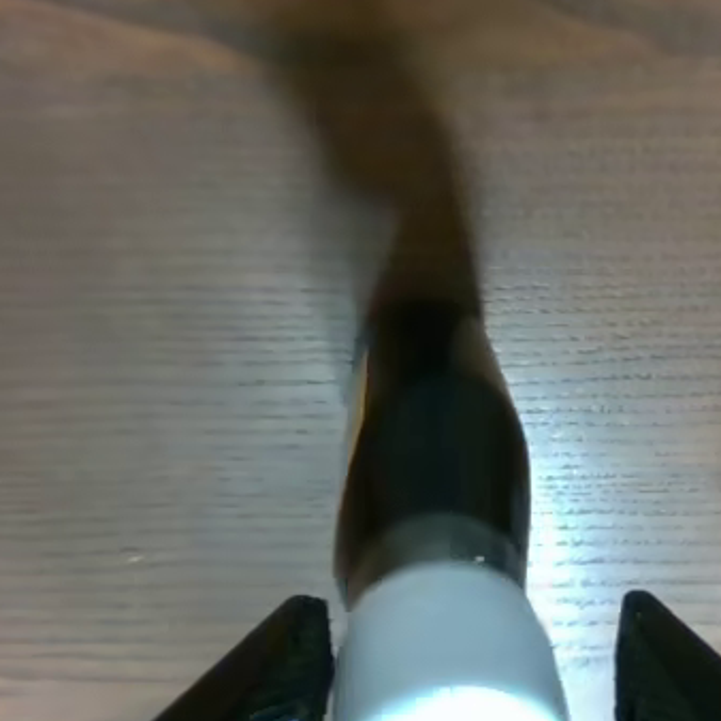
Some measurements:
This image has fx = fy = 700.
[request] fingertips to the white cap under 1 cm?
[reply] No
